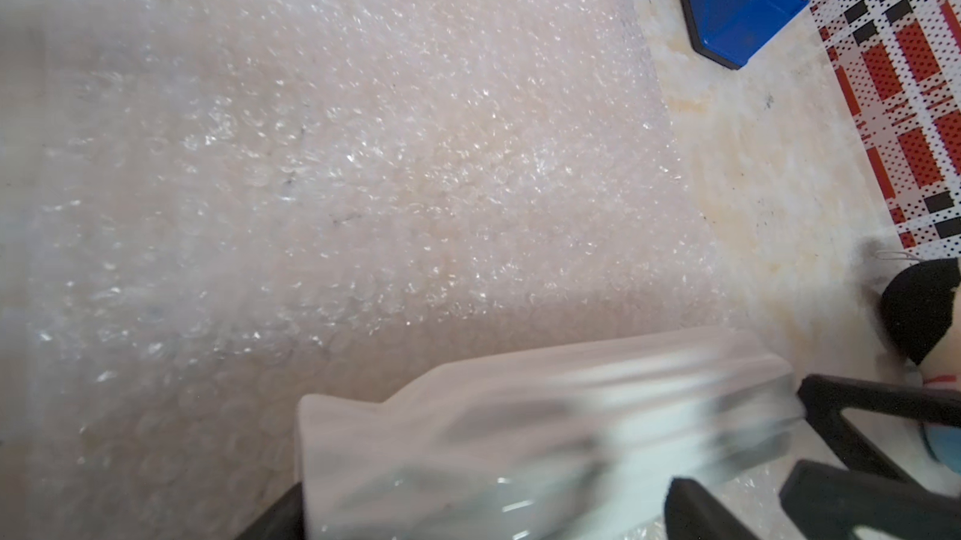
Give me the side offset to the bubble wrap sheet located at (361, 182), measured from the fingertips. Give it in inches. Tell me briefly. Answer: For the bubble wrap sheet located at (361, 182): 2.1 inches to the left.
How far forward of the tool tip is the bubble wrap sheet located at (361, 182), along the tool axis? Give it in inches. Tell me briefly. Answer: 3.8 inches along the approach axis.
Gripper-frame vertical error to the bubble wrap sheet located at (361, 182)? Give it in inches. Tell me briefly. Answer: Estimate: 1.8 inches up.
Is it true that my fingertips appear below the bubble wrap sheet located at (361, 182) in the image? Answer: Yes.
